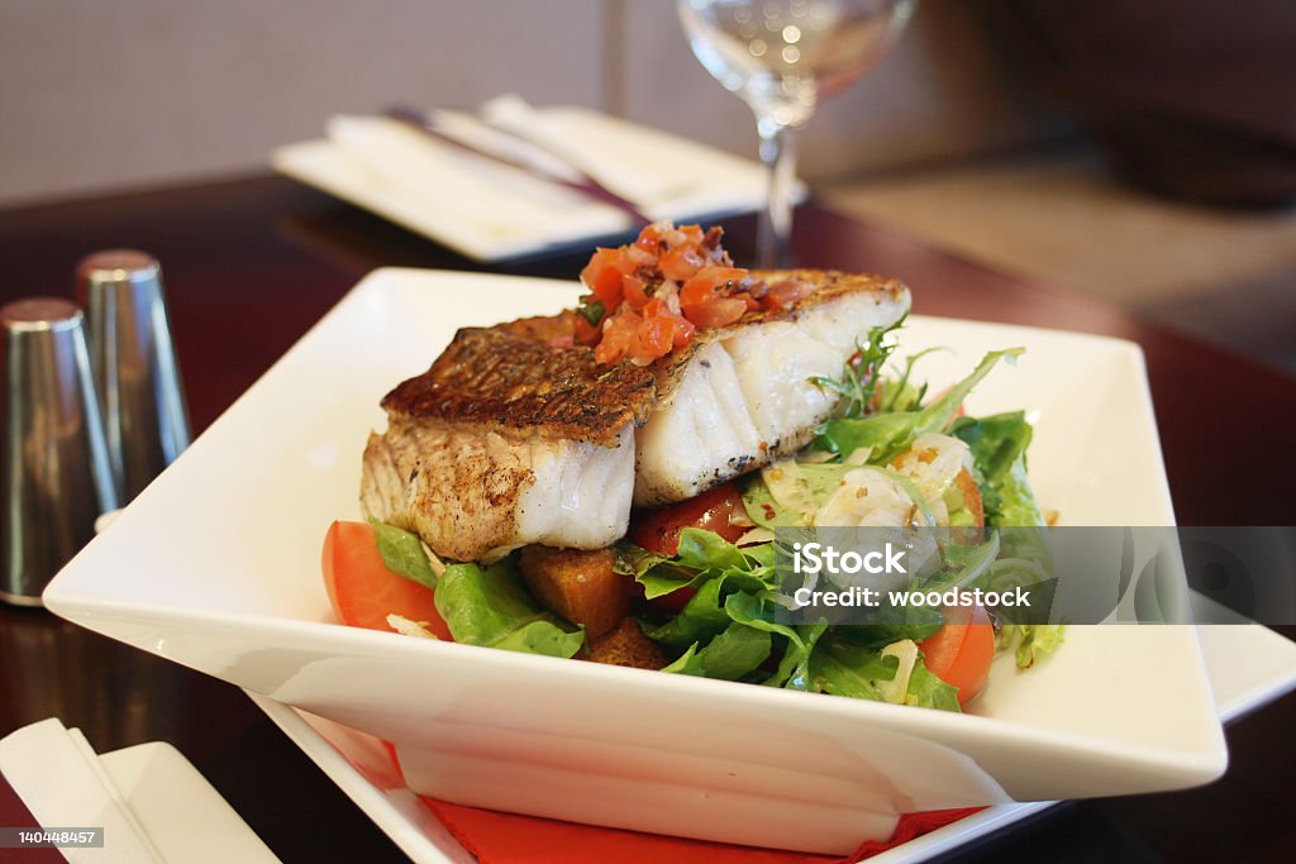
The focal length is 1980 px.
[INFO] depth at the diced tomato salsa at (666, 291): 50 centimeters
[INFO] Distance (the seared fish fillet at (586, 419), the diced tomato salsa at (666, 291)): 5 centimeters
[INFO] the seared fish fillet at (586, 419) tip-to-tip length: 14 centimeters
